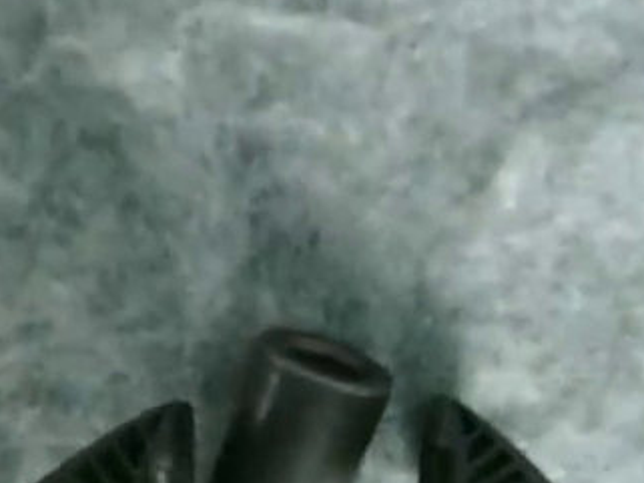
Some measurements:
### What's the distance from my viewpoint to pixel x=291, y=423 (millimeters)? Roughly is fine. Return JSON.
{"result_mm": 107}

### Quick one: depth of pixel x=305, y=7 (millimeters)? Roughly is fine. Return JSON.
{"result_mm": 110}

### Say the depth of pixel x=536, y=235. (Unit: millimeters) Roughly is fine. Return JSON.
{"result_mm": 112}

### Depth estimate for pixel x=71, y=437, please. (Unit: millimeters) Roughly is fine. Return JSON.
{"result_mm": 123}

